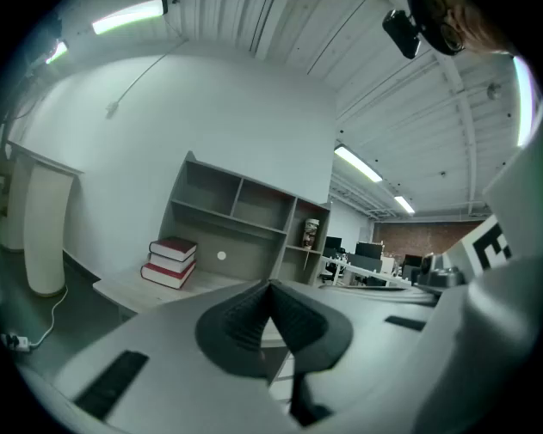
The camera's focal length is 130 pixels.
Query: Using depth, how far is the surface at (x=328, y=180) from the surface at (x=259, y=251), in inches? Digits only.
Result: 29.6
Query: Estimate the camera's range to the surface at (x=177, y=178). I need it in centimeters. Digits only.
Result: 52.0
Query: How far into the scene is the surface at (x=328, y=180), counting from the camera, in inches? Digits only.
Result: 38.0
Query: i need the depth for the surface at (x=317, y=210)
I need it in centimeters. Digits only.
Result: 80.5
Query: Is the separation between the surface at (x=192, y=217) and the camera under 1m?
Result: yes
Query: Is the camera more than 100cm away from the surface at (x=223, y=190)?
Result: no
